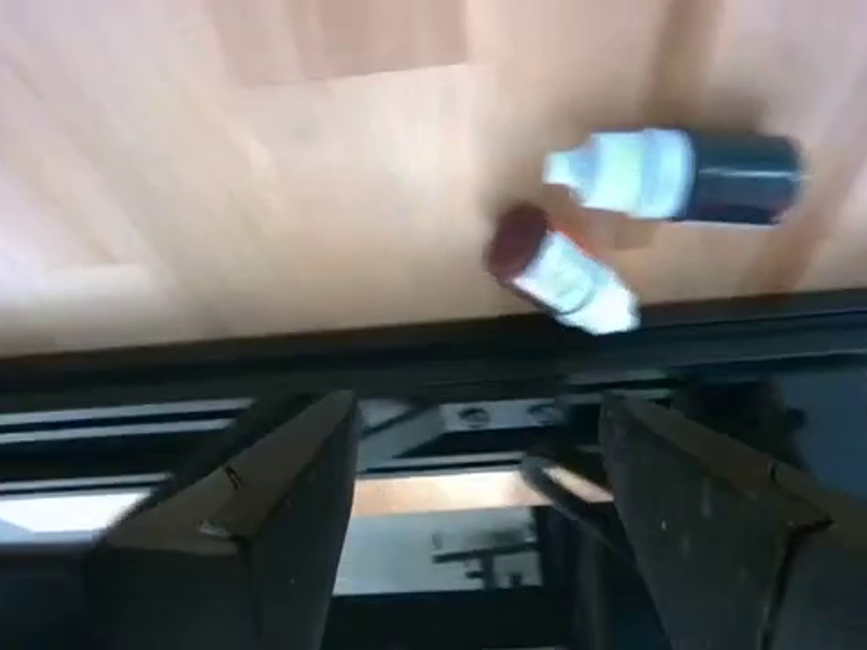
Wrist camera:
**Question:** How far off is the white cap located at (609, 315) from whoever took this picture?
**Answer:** 154 millimeters

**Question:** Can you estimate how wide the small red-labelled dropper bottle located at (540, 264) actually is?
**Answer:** 16 millimeters

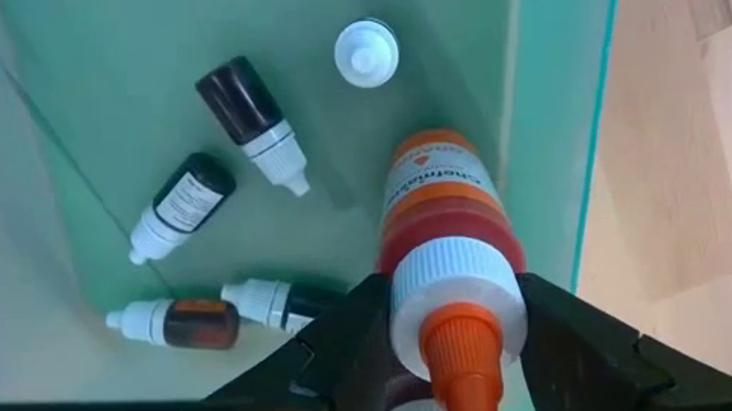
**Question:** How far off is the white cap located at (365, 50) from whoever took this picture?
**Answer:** 136 millimeters

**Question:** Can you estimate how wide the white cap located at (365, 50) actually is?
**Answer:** 18 millimeters

